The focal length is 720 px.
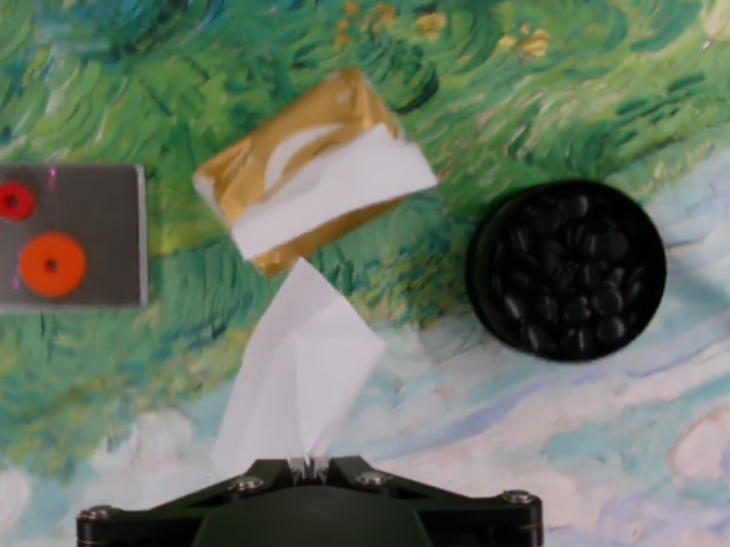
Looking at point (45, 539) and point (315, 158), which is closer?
point (315, 158)

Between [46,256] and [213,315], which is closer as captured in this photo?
[46,256]

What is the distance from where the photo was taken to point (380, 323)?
543mm

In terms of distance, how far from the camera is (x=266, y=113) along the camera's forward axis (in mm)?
524

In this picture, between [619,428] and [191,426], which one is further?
[619,428]

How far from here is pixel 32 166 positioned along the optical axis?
0.492m

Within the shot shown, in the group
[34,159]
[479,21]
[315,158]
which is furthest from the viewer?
[479,21]

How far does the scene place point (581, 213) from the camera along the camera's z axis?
1.703 ft

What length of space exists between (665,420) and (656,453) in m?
0.027

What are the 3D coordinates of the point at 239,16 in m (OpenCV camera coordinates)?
(-0.091, -0.185, 0.518)

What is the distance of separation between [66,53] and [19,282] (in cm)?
16.5

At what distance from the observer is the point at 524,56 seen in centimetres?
55.0

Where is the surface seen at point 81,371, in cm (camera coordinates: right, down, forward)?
(-20.6, 7.1, 51.0)

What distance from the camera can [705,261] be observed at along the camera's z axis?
0.577m

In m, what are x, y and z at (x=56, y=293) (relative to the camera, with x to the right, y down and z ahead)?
(-0.213, 0.014, 0.484)

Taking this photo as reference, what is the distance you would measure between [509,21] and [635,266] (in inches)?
7.93

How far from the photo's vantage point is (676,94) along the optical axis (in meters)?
0.570

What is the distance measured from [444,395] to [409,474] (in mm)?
66

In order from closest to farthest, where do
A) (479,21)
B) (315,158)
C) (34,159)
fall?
(315,158), (34,159), (479,21)

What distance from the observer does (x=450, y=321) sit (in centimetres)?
55.1

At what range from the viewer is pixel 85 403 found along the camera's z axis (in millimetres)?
512

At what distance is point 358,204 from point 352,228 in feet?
0.298

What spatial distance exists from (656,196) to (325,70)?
270mm
